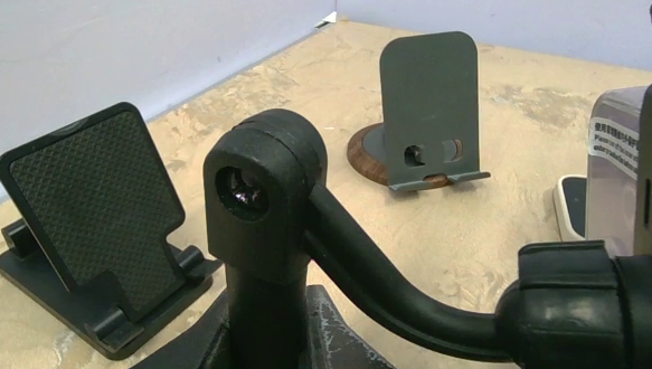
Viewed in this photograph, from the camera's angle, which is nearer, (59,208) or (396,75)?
(59,208)

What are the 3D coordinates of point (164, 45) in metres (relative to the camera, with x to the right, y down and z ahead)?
(-0.156, -0.134, 0.464)

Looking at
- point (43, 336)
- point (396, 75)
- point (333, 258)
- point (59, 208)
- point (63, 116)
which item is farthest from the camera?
point (63, 116)

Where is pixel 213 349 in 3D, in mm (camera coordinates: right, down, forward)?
(-23, 33, 94)

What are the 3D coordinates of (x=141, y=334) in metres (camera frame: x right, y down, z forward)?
(-0.089, 0.072, 0.223)

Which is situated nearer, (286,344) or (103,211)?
(286,344)

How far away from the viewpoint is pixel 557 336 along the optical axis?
0.09m

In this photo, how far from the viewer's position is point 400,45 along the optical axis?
0.32 metres

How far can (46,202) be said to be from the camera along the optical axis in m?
0.19

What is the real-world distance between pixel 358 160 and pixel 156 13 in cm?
24.0

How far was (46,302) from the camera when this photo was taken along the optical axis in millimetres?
237

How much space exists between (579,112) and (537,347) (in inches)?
16.55

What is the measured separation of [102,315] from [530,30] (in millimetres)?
596

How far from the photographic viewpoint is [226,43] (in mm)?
542

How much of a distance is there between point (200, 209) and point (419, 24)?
48.8 cm

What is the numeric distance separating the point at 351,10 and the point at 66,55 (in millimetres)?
459

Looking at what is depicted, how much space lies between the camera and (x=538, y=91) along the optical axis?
48.8cm

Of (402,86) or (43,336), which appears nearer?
(43,336)

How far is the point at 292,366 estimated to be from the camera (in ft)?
0.35

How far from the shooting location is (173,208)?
24.1cm

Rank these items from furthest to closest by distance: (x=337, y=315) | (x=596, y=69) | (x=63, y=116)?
(x=596, y=69) > (x=63, y=116) > (x=337, y=315)

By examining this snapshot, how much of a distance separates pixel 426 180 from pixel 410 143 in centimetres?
2.8

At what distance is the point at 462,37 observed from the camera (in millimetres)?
322
